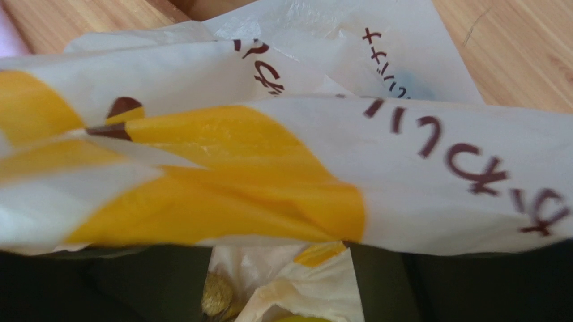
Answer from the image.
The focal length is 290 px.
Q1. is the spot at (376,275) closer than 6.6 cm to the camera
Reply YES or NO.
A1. NO

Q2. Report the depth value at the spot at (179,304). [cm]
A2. 9 cm or so.

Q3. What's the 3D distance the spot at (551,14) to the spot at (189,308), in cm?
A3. About 26 cm apart.

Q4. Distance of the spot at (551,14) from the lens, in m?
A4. Approximately 0.18 m.

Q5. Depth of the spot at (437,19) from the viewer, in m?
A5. Looks like 0.19 m.

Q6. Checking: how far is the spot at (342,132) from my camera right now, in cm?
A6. I'd say 7 cm.

